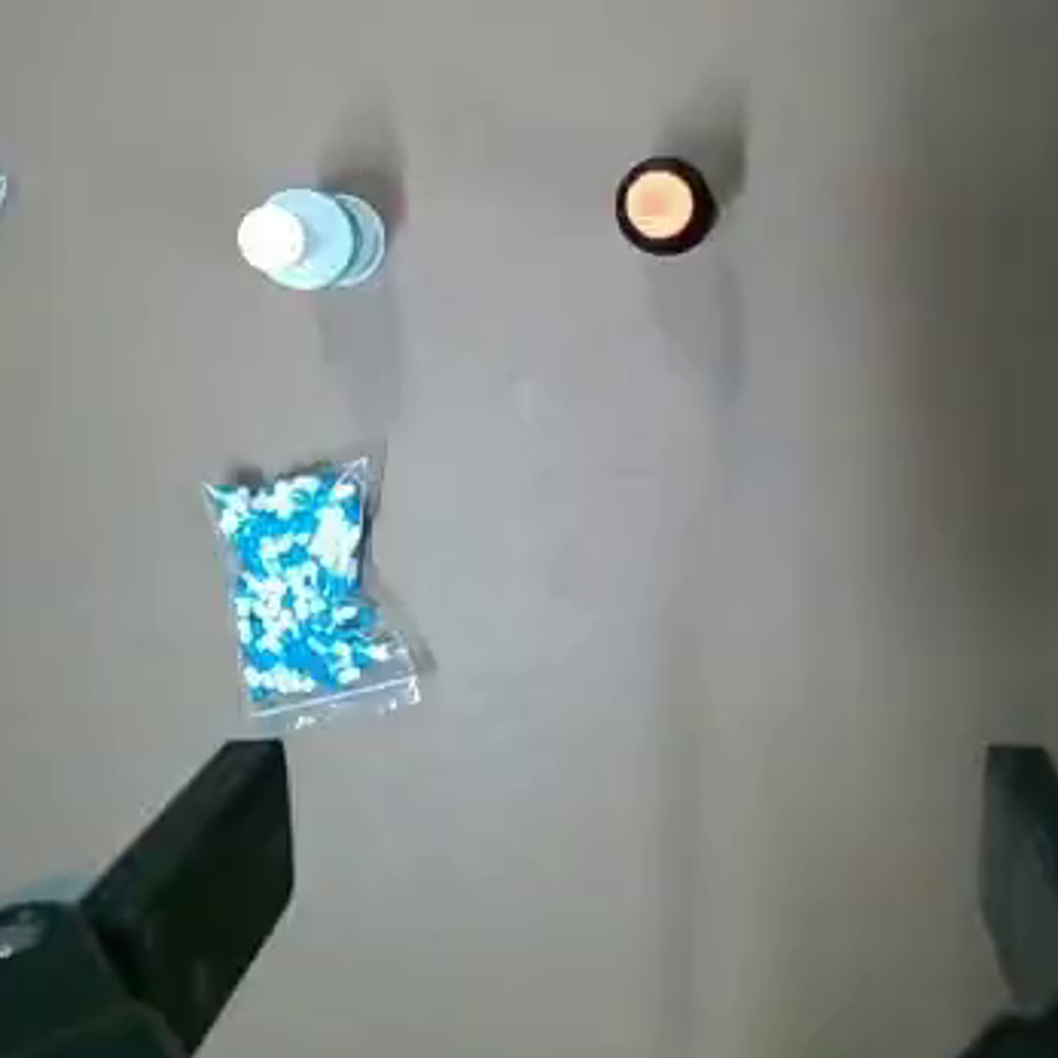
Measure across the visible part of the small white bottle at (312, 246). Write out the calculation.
Actual size ~ 4.4 cm
Opposite edges: (312, 190), (312, 288)
Size in pixels = 288 - 190 = 98 px
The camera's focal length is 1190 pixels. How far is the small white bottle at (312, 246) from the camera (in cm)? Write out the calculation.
Distance = focal length * actual size / size in pixels = 1190 * 4.4 / 98 = 53.4 cm
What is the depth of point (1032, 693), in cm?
62.6
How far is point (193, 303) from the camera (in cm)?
61.4
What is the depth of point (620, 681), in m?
0.630
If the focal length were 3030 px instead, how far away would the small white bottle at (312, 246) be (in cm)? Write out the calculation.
Distance = focal length * actual size / size in pixels = 3030 * 4.4 / 98 = 136.0 cm
